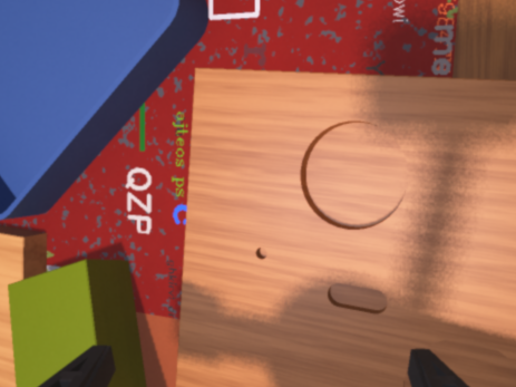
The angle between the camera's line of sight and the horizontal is 67°.
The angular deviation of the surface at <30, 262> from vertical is 0°.
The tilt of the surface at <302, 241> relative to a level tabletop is 0°.
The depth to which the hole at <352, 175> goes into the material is 0.9 cm.
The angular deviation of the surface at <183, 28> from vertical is 0°.
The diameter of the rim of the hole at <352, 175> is 4.2 cm.
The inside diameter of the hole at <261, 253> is 0.5 cm.
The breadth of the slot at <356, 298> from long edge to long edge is 1.0 cm.
